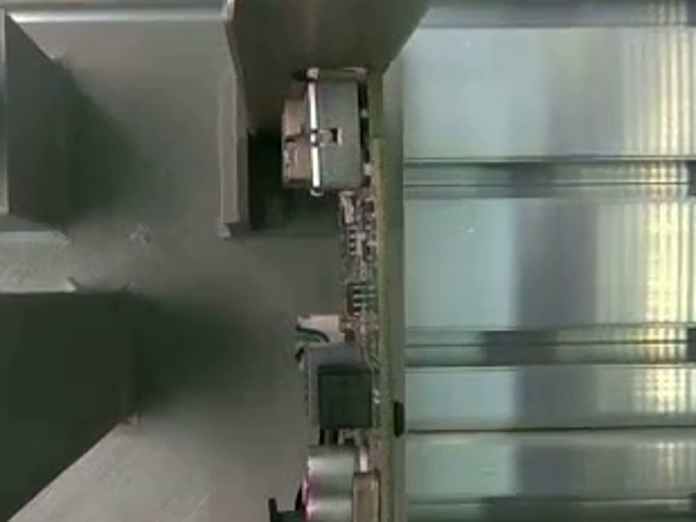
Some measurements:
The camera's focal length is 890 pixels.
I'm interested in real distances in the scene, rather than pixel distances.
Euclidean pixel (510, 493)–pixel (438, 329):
43 mm
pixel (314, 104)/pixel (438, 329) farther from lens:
pixel (438, 329)
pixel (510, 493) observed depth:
211 mm
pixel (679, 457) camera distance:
214 mm
